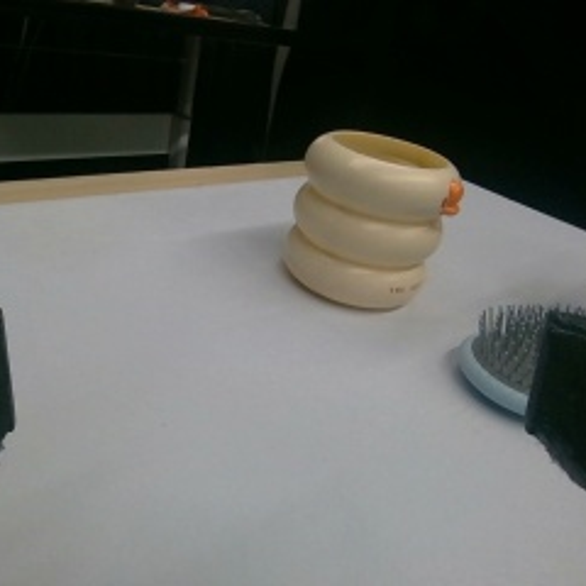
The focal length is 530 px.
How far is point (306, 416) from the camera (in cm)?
26.5
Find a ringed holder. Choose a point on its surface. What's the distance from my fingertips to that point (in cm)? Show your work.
Where the fingertips would meet: at (267, 328), depth ≈ 11.4 cm
Ringed holder: at (372, 220), depth ≈ 32.9 cm
Forward = object depth - fingertip depth = 32.9 - 11.4 = 21.5 cm
Right of the fingertips ≈ 8.3 cm
Down from the fingertips ≈ -5.2 cm
Straight-line distance = sqrt(forward^2 + right^2 + down^2) = sqrt(21.5^2 + 8.3^2 + (-5.2)^2) = 23.6 cm
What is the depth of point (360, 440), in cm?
25.7
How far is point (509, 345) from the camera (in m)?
0.31
